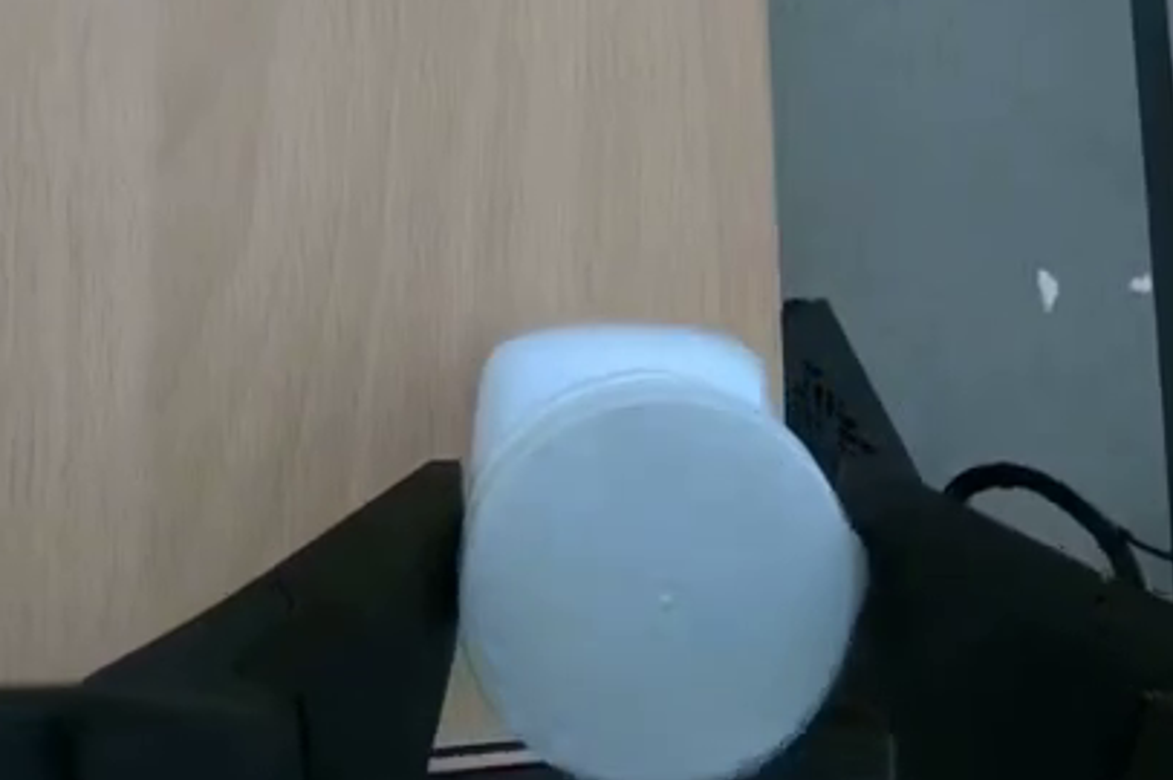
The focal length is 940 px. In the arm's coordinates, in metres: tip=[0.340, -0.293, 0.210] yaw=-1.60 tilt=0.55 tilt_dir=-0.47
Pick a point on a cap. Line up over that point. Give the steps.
Cap: at (498, 504)
Going straight down, the gripper lands at: (649, 494)
Offset right in the image ≈ -0.022 m
Offset up in the image ≈ 0.000 m
Image right, in the arm's axes = (cos(yaw), sin(yaw)) = (cos(-1.60), sin(-1.60)) = (-0.029, -1.000)
Image up, in the arm's axes = (-sin(yaw), cos(yaw)) = (1.000, -0.029)
Move = offset right × image right + offset up × image up = -0.022 × (-0.029, -1.000) + 0.000 × (1.000, -0.029) = (0.001, 0.022) m
New position = tip + move = (0.340, -0.293) + (0.001, 0.022) = (0.341, -0.271) m
Distance to move = √(0.001² + 0.022²) = 0.022 m
Lined up before moving (within 0.02 m)? 0.022 ≥ 0.02, so no
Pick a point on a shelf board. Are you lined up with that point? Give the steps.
Shelf board: at (65, 157)
Going straight down, the gripper lands at: (649, 494)
Offset right in the image ≈ -0.083 m
Offset up in the image ≈ 0.057 m
Image right, in the arm's axes = (cos(yaw), sin(yaw)) = (cos(-1.60), sin(-1.60)) = (-0.029, -1.000)
Image up, in the arm's axes = (-sin(yaw), cos(yaw)) = (1.000, -0.029)
Move = offset right × image right + offset up × image up = -0.083 × (-0.029, -1.000) + 0.057 × (1.000, -0.029) = (0.059, 0.081) m
New position = tip + move = (0.340, -0.293) + (0.059, 0.081) = (0.399, -0.212) m
Distance to move = √(0.059² + 0.081²) = 0.100 m
Lined up (within 0.02 m)? 0.100 ≥ 0.02, so no
